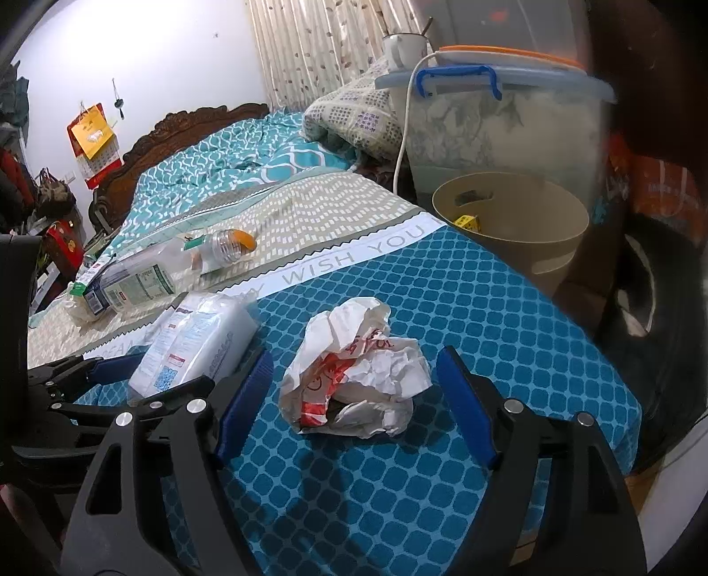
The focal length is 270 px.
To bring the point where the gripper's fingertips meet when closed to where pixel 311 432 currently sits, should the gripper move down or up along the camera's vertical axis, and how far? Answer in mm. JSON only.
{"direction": "down", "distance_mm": 37}

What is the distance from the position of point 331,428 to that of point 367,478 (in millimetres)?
30

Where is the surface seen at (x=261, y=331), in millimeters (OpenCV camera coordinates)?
(-70, 36, 195)

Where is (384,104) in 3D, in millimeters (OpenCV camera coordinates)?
(71, -423, 543)

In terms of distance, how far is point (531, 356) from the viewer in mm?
127

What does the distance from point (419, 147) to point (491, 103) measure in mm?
203

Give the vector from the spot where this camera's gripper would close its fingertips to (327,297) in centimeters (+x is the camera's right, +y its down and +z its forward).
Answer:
(-2.2, -2.6, 8.2)

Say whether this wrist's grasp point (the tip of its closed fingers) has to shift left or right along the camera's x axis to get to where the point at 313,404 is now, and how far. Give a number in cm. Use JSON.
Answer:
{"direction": "left", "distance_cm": 1.9}

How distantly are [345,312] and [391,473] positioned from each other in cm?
7.9

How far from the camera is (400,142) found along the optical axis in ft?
1.878

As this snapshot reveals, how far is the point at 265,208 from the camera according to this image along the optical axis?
426 millimetres

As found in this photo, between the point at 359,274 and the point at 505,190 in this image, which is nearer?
the point at 359,274

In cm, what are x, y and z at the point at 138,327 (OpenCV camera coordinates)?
(-25.1, 5.0, 24.0)

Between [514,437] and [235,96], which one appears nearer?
[514,437]

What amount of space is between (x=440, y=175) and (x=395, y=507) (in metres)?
0.544

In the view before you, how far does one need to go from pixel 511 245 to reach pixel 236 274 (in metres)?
0.285

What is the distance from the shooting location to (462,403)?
0.084 metres

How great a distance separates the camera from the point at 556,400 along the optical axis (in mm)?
103

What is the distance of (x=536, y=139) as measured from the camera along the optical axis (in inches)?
11.63

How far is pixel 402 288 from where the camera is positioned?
201 millimetres

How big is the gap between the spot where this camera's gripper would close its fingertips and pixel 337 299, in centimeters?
8.2

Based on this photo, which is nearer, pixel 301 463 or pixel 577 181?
pixel 301 463

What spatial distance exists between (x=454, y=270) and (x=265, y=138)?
186.7 cm

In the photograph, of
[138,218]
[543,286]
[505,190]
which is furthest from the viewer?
[138,218]

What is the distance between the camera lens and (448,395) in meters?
0.097

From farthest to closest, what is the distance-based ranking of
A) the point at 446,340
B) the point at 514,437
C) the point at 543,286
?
the point at 543,286 → the point at 446,340 → the point at 514,437

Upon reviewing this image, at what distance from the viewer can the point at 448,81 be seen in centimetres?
32.1
